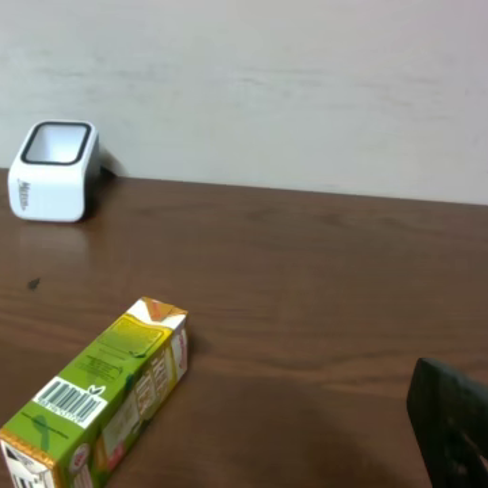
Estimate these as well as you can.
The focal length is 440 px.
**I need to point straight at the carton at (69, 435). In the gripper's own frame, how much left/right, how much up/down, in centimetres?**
Go 5.2 cm to the left and 10.0 cm down.

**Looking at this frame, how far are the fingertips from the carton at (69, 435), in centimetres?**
It measures 13.8 cm.

